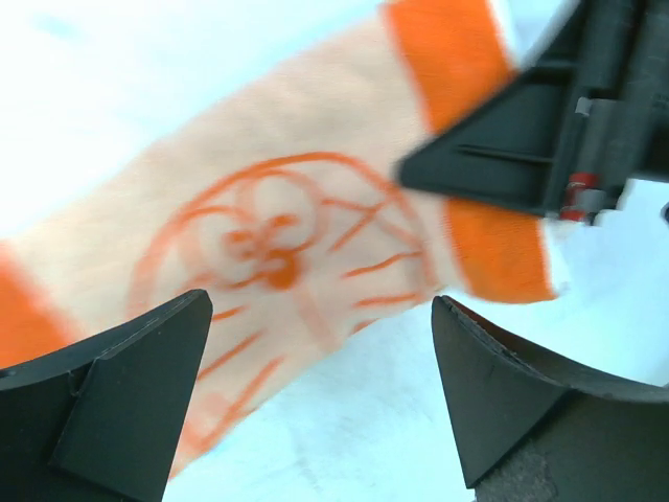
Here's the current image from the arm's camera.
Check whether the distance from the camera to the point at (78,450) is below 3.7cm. No
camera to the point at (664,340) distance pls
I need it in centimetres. That's 42.5cm.
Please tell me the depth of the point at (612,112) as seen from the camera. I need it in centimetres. I'd estimate 16.5cm.
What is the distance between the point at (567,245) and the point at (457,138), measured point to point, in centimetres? I get 23.3cm.
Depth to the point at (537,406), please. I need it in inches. I'd say 2.8in.
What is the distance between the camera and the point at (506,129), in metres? 0.200m, roughly.
